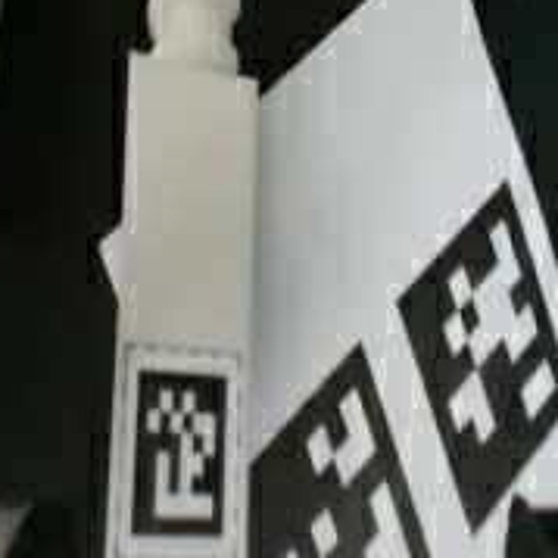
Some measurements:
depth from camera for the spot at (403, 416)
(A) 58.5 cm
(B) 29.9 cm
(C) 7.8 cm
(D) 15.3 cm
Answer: D
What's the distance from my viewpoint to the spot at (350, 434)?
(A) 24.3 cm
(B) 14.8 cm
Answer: B
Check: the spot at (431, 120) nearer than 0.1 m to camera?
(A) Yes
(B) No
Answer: B
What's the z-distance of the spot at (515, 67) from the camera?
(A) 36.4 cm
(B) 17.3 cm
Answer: B
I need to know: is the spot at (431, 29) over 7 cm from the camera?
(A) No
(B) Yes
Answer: B
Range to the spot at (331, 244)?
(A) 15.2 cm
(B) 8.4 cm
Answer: A
